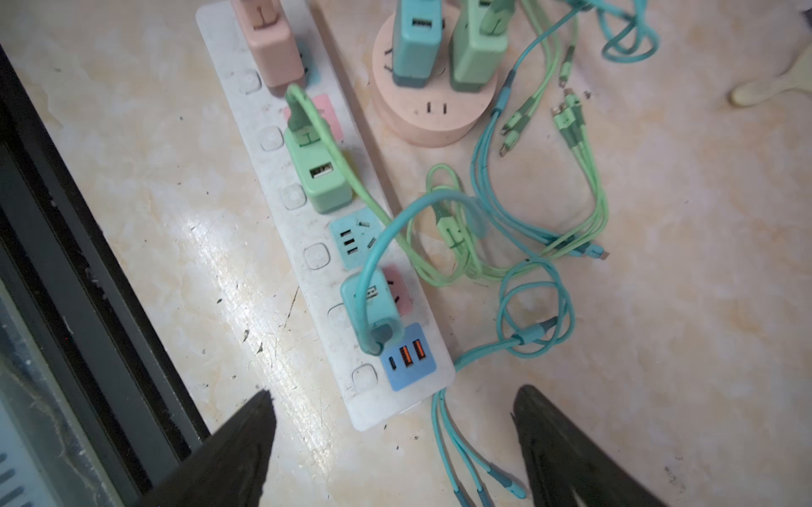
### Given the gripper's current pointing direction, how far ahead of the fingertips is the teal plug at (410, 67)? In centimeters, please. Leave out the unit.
16.1

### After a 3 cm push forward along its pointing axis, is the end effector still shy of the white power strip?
yep

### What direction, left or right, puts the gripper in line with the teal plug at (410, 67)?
right

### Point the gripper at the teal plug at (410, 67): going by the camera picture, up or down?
up

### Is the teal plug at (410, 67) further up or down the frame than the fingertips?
up

